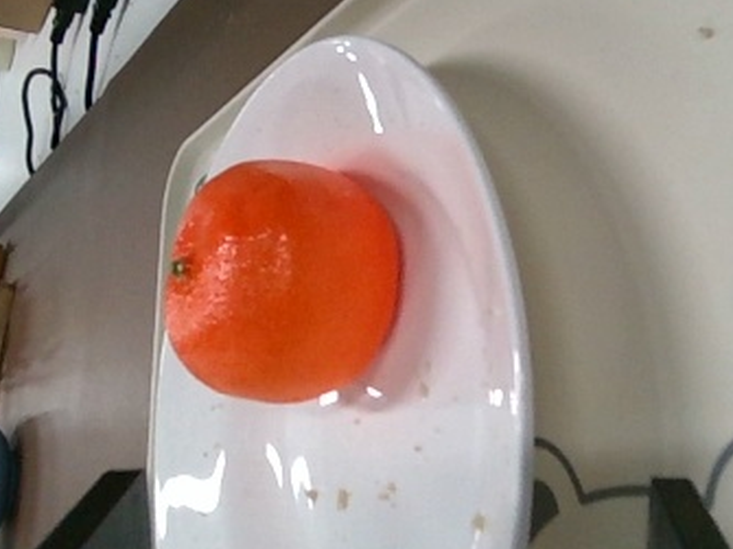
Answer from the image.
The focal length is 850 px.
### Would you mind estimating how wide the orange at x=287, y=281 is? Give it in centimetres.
6.6

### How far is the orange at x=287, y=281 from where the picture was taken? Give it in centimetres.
22.6

